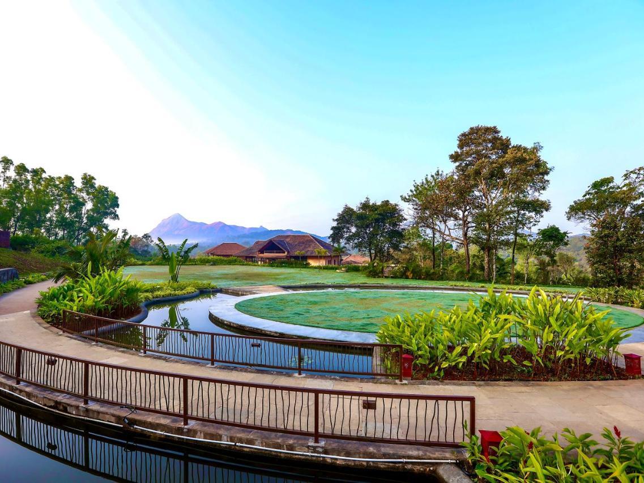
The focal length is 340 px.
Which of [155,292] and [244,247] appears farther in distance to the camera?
[244,247]

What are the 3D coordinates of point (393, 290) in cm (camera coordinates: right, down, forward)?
(523, 362, 2507)

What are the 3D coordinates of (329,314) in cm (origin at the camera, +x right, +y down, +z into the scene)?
(31, 324, 1502)

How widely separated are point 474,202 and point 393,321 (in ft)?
106

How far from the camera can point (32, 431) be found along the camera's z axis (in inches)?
225

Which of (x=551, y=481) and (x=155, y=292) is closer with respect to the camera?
(x=551, y=481)

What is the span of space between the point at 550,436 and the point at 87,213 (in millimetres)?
81092

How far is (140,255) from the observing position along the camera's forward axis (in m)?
71.6

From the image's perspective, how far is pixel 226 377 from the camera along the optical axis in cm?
703

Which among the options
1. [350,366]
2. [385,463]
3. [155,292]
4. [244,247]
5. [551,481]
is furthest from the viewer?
[244,247]

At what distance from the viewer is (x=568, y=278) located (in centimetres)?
3183

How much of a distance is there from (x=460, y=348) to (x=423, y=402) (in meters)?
1.74

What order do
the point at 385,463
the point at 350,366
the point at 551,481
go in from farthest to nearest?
the point at 350,366, the point at 385,463, the point at 551,481

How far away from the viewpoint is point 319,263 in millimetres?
62403

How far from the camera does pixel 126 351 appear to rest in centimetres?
877

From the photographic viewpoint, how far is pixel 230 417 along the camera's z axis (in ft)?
17.5

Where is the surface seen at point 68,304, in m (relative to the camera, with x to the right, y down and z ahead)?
(-8.94, 2.25, 11.60)

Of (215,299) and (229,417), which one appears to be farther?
(215,299)

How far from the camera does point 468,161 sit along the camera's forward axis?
40.3m

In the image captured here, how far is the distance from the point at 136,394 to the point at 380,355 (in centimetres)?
500

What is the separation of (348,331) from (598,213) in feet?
105

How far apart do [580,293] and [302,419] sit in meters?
6.64

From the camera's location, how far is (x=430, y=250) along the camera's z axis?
48.7 m
